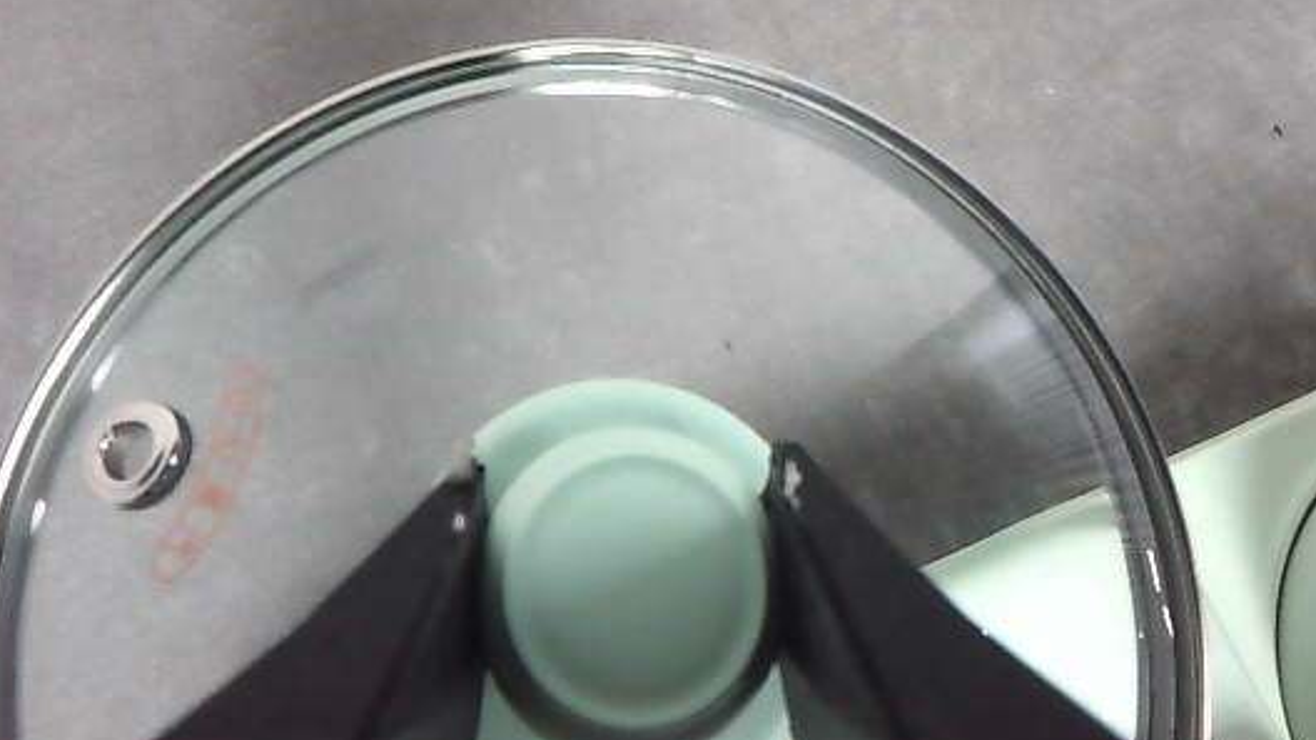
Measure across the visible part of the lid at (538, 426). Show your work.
Physical span ≈ 14.8 cm
Opposite edges: (22, 419), (1151, 435)
Span in the image = √((1151 − 22)² + (435 − 419)²) = 1129 px
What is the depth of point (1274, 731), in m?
0.29
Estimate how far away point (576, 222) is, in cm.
37.0
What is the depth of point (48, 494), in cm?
14.2
